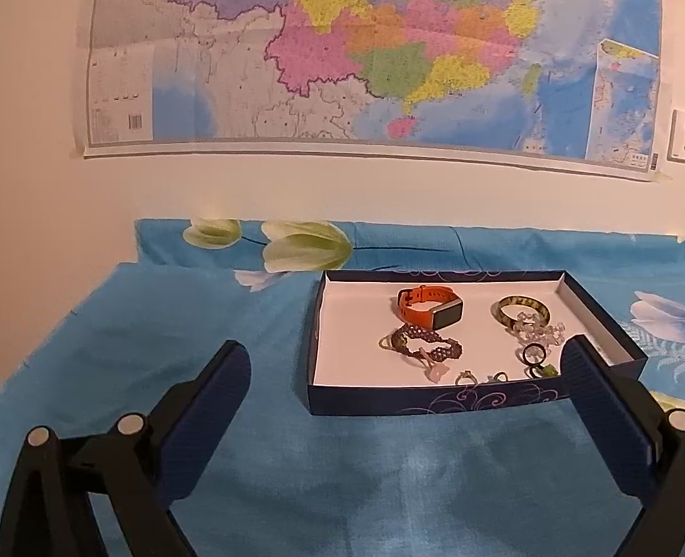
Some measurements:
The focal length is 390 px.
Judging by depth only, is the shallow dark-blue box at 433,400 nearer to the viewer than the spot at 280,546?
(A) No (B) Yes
(A)
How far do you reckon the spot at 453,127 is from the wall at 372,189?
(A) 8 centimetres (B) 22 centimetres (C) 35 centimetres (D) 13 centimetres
(D)
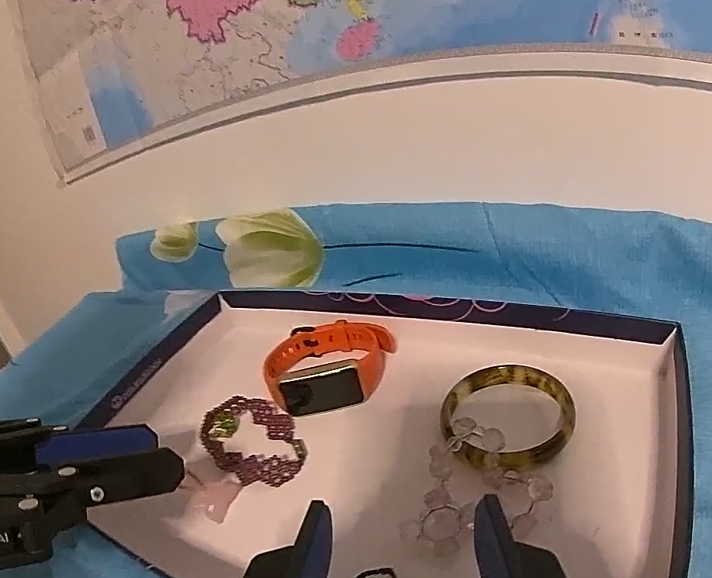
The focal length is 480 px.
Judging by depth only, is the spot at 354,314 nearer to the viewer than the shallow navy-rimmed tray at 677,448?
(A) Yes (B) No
(B)
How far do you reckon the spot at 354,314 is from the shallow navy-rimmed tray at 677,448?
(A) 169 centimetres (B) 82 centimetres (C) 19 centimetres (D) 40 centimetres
(C)
